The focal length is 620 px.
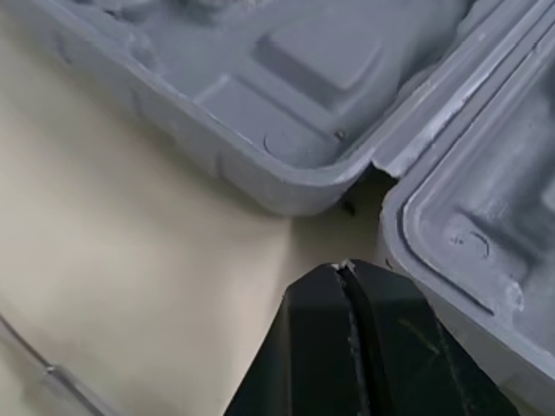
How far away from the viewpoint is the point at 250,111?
0.514 feet

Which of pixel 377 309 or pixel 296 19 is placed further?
pixel 296 19

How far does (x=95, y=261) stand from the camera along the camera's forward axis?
0.437ft

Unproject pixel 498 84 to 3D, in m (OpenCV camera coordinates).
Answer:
(0.058, -0.032, 0.164)

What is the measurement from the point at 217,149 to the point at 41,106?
4.6 centimetres

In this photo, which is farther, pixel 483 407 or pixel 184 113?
pixel 184 113

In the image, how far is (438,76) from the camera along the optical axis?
0.16 meters

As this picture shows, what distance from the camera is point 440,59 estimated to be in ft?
0.55

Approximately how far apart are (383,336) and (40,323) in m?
0.08

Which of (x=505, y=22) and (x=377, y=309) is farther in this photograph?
(x=505, y=22)

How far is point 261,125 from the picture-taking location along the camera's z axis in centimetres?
15.5

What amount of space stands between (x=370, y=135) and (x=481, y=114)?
0.03 metres

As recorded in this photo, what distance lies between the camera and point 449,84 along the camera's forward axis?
159mm

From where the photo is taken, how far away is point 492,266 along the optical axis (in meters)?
0.14

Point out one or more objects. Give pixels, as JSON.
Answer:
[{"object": "thin clear screwdriver", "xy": [86, 408]}]

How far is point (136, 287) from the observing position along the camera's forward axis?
5.16 inches

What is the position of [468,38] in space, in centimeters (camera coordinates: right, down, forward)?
(5.2, -4.6, 17.1)

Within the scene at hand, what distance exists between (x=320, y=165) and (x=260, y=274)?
32 mm
